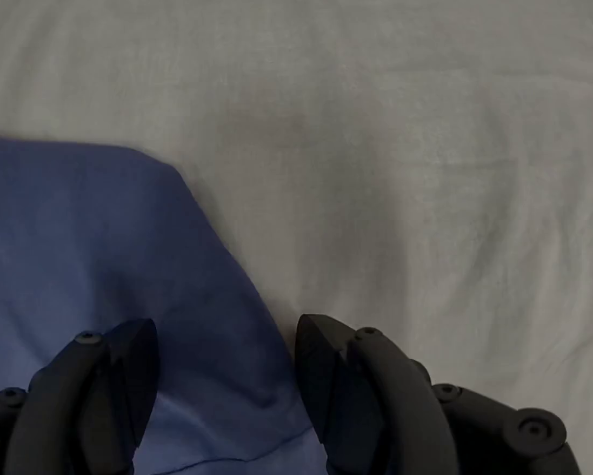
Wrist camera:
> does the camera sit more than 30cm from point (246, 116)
no
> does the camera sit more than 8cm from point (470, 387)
yes
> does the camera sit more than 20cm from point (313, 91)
no
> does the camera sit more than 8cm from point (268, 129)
yes
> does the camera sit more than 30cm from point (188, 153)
no
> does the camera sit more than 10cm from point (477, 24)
yes
